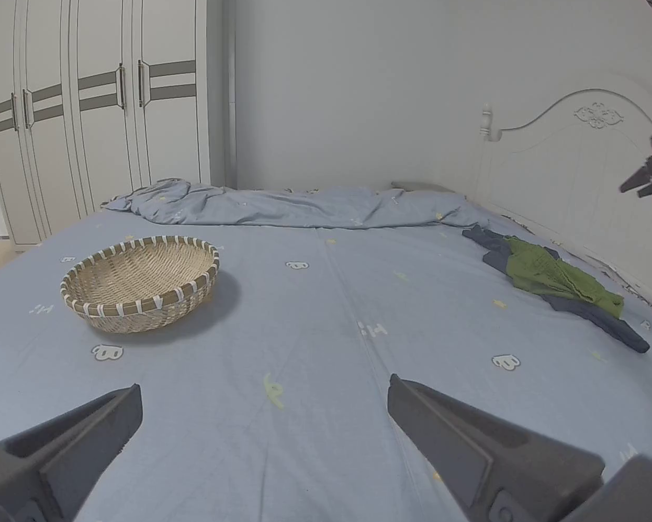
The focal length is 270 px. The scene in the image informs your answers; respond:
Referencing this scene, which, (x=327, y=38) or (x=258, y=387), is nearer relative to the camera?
(x=258, y=387)

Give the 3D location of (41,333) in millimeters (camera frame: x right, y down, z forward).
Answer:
(-452, 126, 278)

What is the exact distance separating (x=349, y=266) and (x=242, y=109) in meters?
1.502

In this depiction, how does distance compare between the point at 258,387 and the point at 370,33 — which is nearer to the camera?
the point at 258,387

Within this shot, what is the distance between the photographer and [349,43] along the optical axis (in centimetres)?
154.4

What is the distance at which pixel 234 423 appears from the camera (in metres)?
0.259

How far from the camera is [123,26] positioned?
81.4 cm

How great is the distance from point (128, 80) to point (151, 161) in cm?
44.6

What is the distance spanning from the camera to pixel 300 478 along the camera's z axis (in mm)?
219

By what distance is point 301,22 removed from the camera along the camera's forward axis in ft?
4.674

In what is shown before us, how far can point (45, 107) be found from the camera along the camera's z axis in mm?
842

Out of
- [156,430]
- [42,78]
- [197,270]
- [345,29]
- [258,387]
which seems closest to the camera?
[156,430]

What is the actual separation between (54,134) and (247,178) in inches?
50.26

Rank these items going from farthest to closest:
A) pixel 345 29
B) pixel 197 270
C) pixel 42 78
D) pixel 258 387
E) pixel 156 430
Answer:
pixel 345 29
pixel 42 78
pixel 197 270
pixel 258 387
pixel 156 430

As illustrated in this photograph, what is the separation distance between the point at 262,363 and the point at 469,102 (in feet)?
6.336

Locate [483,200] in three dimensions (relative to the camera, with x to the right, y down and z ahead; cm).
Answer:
(93.0, -33.8, 150.6)

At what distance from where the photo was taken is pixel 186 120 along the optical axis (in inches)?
44.01

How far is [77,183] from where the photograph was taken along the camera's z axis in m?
1.084

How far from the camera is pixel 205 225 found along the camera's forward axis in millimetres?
813

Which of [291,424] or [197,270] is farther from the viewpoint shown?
[197,270]

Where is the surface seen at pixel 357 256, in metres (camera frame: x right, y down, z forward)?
(0.081, -0.012, 0.707)

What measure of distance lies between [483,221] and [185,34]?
158.9 cm

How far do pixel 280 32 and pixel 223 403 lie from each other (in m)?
2.022
